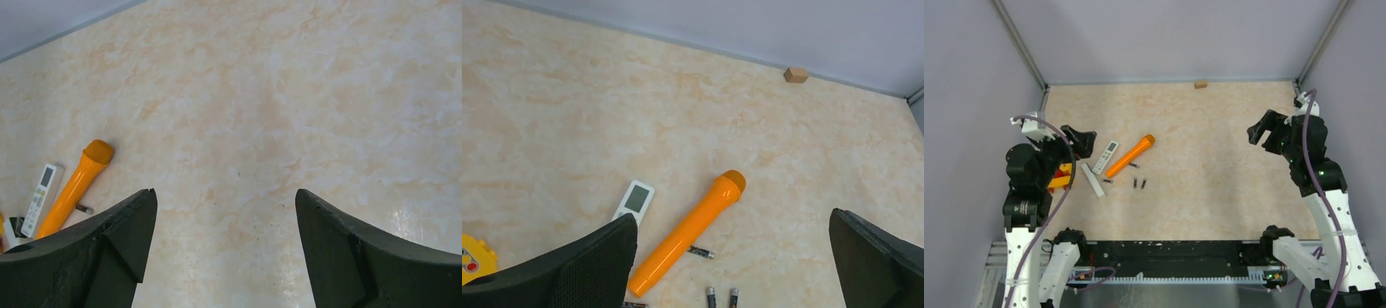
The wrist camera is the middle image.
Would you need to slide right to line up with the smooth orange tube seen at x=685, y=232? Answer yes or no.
no
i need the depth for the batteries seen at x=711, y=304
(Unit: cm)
44.5 cm
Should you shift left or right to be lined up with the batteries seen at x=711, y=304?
left
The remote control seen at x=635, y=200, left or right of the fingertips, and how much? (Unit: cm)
left 14.1 cm
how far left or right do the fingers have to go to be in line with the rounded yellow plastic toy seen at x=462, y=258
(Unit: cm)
left 28.1 cm
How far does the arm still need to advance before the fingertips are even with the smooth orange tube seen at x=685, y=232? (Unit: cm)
14.9 cm
